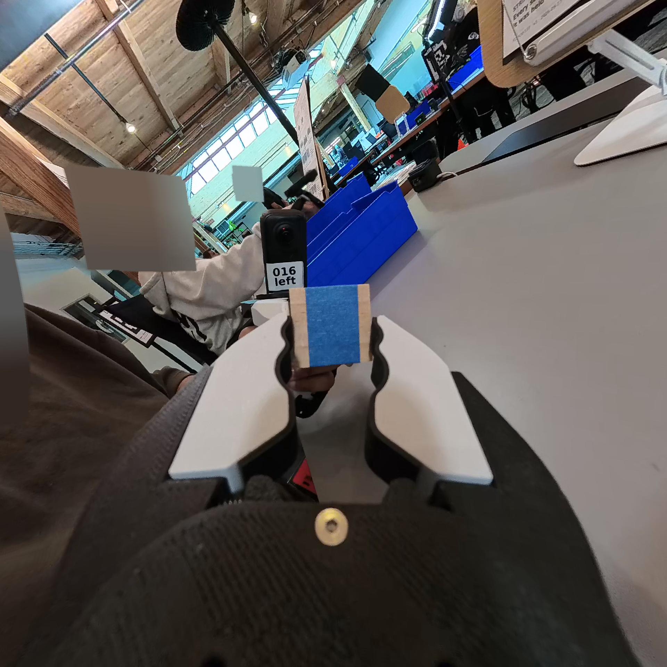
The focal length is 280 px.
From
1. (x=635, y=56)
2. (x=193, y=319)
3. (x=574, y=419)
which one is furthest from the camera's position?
(x=193, y=319)

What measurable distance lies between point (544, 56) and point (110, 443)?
54.0 cm

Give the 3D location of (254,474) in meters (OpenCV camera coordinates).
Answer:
(-0.019, 0.034, 0.067)

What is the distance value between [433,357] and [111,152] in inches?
254.19

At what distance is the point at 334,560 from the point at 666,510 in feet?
0.529

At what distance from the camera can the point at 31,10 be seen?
1.497 metres

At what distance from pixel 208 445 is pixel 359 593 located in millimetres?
45

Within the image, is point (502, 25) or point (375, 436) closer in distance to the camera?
point (375, 436)

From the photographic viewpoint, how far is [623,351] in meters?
0.170

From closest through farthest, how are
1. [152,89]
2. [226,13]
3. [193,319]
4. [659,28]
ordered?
[193,319] → [226,13] → [659,28] → [152,89]

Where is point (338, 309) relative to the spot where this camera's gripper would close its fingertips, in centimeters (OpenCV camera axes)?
(0.3, -0.5, -1.2)

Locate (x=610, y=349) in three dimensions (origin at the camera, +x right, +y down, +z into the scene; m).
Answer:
(0.174, 0.010, 0.176)

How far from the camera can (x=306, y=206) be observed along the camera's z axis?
95.2 cm

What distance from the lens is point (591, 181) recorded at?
0.307 metres

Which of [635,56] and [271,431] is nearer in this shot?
[271,431]

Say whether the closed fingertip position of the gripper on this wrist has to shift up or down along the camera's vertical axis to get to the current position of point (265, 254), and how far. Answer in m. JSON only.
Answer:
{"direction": "up", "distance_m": 0.071}

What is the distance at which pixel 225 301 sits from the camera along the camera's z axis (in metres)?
0.986

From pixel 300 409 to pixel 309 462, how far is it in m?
0.057

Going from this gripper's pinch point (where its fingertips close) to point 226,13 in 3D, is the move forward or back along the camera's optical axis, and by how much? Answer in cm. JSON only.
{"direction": "forward", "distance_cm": 145.0}

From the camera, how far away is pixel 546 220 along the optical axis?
0.312 meters

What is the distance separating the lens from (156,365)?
356.5 centimetres

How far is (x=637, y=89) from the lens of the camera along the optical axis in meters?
0.379

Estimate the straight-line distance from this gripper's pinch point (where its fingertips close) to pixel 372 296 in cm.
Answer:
34.2

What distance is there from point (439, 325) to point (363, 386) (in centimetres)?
10.7

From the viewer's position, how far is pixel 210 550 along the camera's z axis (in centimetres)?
4.7

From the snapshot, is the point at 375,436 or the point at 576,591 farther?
the point at 375,436

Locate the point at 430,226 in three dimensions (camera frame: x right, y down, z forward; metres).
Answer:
(0.184, -0.202, 0.529)
